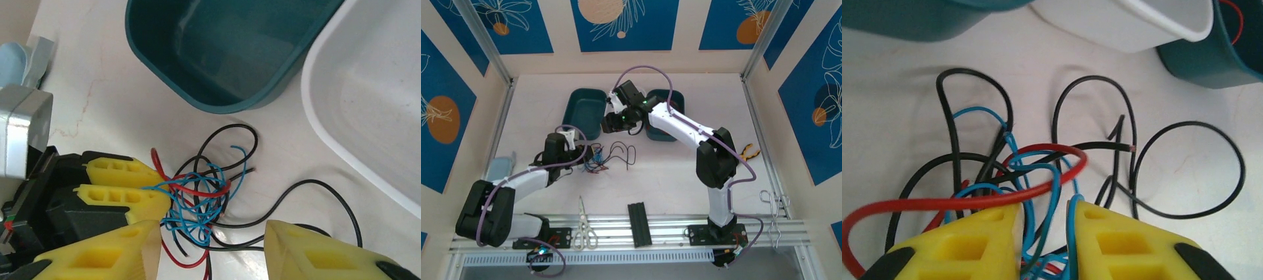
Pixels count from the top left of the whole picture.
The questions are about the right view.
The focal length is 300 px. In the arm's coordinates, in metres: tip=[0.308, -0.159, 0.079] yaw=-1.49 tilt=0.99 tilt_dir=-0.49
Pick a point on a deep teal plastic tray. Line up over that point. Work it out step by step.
Deep teal plastic tray: pixel (1204, 68)
Going straight down, the gripper lands at: (959, 212)
Gap right in the image ≈ 0.213 m
Gap up in the image ≈ 0.122 m
Image right, in the arm's axes = (cos(yaw), sin(yaw)) = (cos(-1.49), sin(-1.49)) = (0.081, -0.997)
Image up, in the arm's axes = (-sin(yaw), cos(yaw)) = (0.997, 0.081)
Move = gap right × image right + gap up × image up = 0.213 × (0.081, -0.997) + 0.122 × (0.997, 0.081) = (0.139, -0.202) m
Target = tip + move = (0.308, -0.159) + (0.139, -0.202) = (0.447, -0.361) m
Length of the move = √(0.139² + (-0.202)²) = 0.245 m
Already lined up (within 0.02 m)? 0.245 ≥ 0.02, so no
